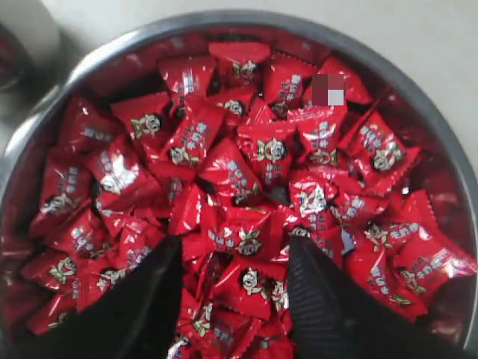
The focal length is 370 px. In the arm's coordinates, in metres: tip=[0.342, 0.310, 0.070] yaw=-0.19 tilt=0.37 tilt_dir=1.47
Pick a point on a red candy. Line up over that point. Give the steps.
Red candy: at (240, 59)
Spot straight below the gripper: (238, 235)
Gap right in the picture ~ -0.001 m
Gap up in the picture ~ 0.084 m
Picture right, in the arm's axes = (cos(yaw), sin(yaw)) = (cos(-0.19), sin(-0.19)) = (0.982, -0.189)
Picture up, in the arm's axes = (-sin(yaw), cos(yaw)) = (0.189, 0.982)
Move = gap right * picture right + gap up * picture up = -0.001 * (0.982, -0.189) + 0.084 * (0.189, 0.982) = (0.015, 0.083) m
New position = tip + move = (0.342, 0.310) + (0.015, 0.083) = (0.357, 0.393) m
Length of the move = sqrt(0.015**2 + 0.083**2) = 0.084 m
Lined up already (within 0.02 m)? 0.084 >= 0.02, so no
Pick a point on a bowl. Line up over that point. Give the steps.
Bowl: at (120, 70)
Spot straight below the gripper: (238, 235)
Gap right in the picture ~ -0.060 m
Gap up in the picture ~ 0.077 m
Picture right, in the arm's axes = (cos(yaw), sin(yaw)) = (cos(-0.19), sin(-0.19)) = (0.982, -0.189)
Picture up, in the arm's axes = (-sin(yaw), cos(yaw)) = (0.189, 0.982)
Move = gap right * picture right + gap up * picture up = -0.060 * (0.982, -0.189) + 0.077 * (0.189, 0.982) = (-0.044, 0.087) m
New position = tip + move = (0.342, 0.310) + (-0.044, 0.087) = (0.298, 0.397) m
Length of the move = sqrt((-0.044)**2 + 0.087**2) = 0.097 m
Lined up already (within 0.02 m)? 0.097 >= 0.02, so no
